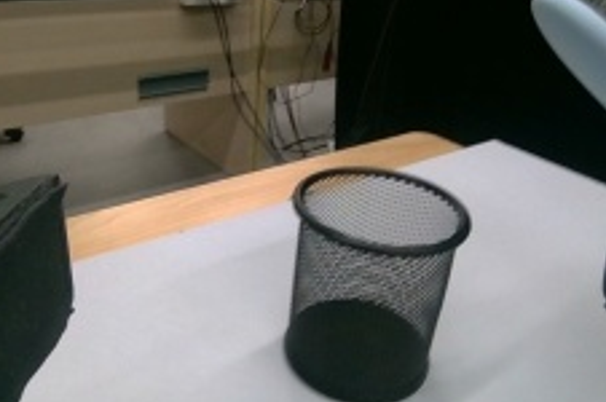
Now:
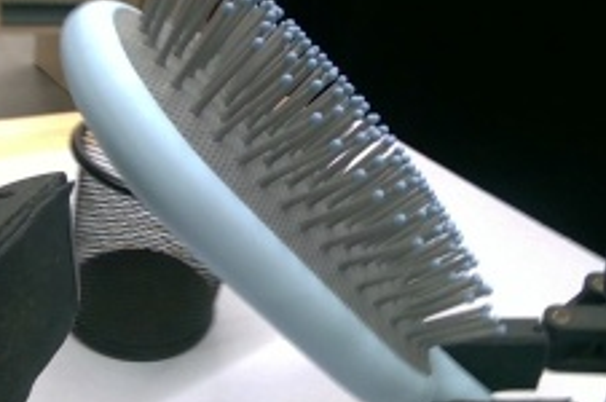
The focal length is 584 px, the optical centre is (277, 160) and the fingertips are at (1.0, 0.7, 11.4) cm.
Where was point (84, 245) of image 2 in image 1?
[300, 299]
